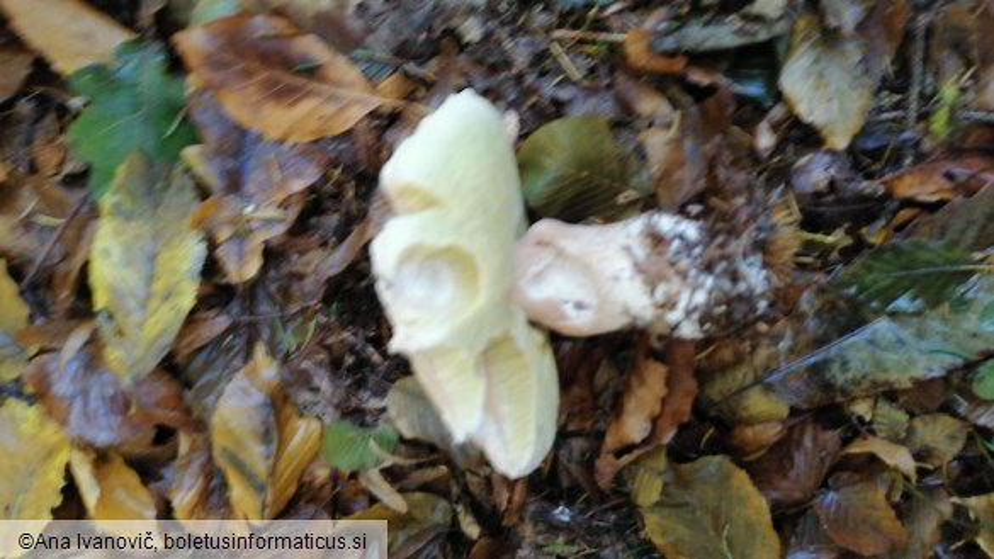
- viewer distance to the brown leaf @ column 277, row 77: 50.8 cm
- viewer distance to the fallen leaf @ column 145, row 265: 51.1 cm
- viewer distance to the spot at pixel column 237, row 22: 50.6 cm
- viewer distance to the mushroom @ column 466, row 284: 43.9 cm
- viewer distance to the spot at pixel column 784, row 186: 51.5 cm
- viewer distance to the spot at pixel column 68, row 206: 53.1 cm
